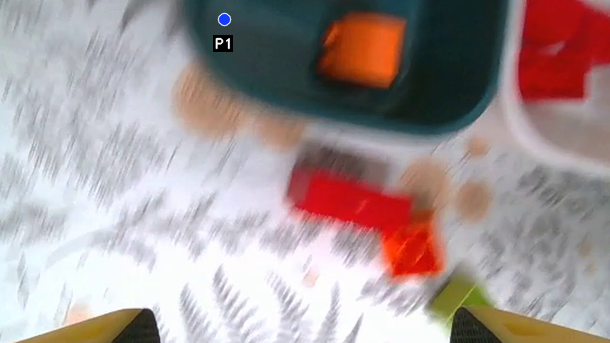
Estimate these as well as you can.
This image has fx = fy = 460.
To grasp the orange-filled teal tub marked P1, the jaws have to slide left.
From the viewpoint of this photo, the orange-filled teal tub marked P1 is 24.4 cm away.
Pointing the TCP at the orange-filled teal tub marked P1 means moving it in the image up.
